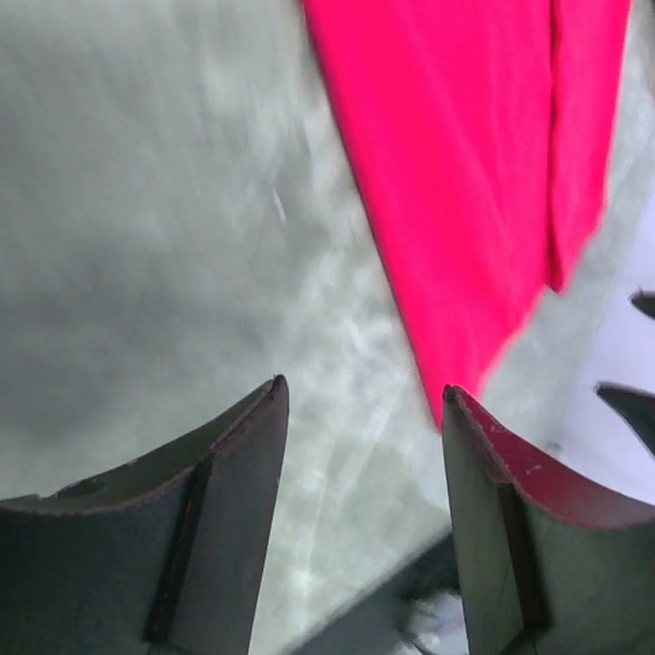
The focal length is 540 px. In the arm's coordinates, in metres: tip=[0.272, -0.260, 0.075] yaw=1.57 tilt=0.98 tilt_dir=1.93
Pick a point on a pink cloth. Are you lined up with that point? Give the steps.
Pink cloth: at (474, 105)
Going straight down, the gripper lands at: (220, 324)
Offset right in the image ≈ 0.147 m
Offset up in the image ≈ 0.048 m
Image right, in the arm's axes = (cos(yaw), sin(yaw)) = (cos(1.57), sin(1.57)) = (0.001, 1.000)
Image up, in the arm's axes = (-sin(yaw), cos(yaw)) = (-1.000, 0.001)
Move = offset right × image right + offset up × image up = 0.147 × (0.001, 1.000) + 0.048 × (-1.000, 0.001) = (-0.048, 0.147) m
Target = tip + move = (0.272, -0.260) + (-0.048, 0.147) = (0.224, -0.113) m
Length of the move = √((-0.048)² + 0.147²) = 0.155 m
Lined up (within 0.02 m)? 0.155 ≥ 0.02, so no
